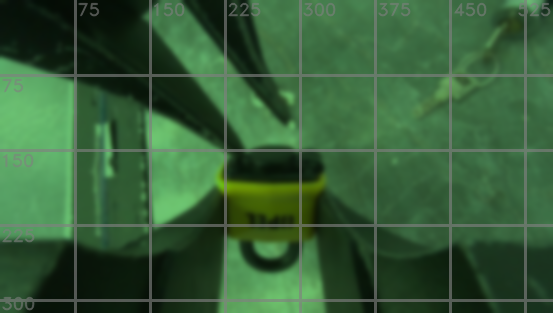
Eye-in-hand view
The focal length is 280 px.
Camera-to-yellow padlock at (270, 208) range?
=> 12.7cm
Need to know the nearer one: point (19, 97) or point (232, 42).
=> point (232, 42)
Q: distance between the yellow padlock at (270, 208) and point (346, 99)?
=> 12.3cm
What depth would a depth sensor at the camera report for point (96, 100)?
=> 35.0cm
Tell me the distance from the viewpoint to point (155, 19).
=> 34.0cm
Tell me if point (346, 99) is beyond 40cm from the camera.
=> no
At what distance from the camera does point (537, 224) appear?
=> 15.2cm
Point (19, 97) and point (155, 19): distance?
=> 28.9cm
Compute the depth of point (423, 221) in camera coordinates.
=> 17.5cm
